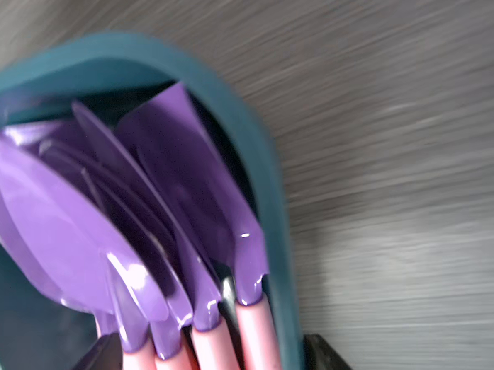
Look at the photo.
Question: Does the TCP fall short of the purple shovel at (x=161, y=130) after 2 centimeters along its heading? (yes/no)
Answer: yes

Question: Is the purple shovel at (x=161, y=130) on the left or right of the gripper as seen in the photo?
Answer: left

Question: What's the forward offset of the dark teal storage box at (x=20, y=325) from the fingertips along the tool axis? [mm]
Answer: 40 millimeters

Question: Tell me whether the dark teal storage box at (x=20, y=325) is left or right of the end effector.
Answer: left

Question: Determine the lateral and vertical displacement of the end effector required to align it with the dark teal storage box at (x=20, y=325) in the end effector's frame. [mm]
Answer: 105 millimeters to the left; 41 millimeters down

